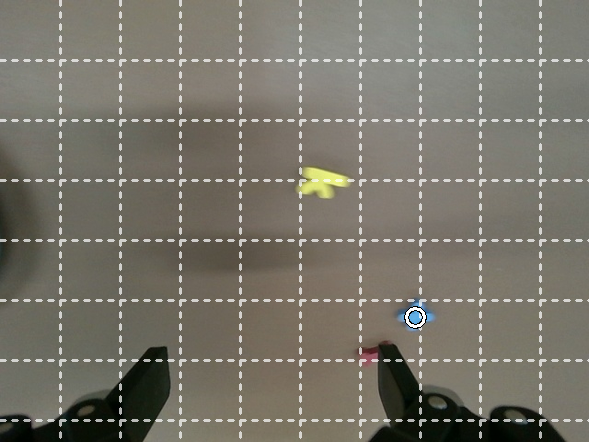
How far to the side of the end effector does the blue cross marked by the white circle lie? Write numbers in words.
five inches right
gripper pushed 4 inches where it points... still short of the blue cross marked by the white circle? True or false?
true
